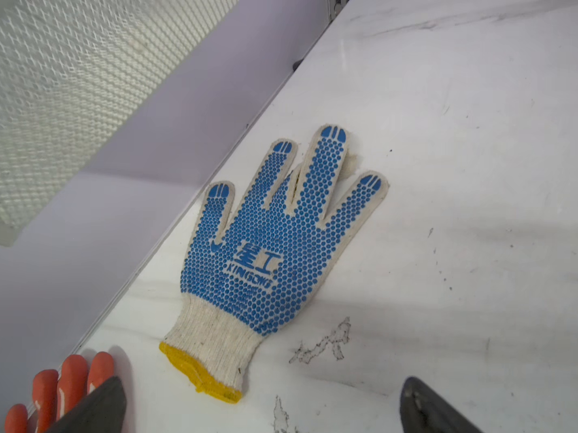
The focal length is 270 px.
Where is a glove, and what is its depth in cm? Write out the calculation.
Location: (257, 267)
Edges: (173, 364), (341, 128)
Size in pixels = √((341 - 173)² + (364 - 128)²) = 290 px
True size ≈ 21.4 cm
Depth = focal length × true size / size in pixels = 270 × 21.4 / 290 = 19.9 cm
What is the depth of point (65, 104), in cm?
9.4
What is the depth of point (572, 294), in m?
0.15
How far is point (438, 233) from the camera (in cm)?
18.9
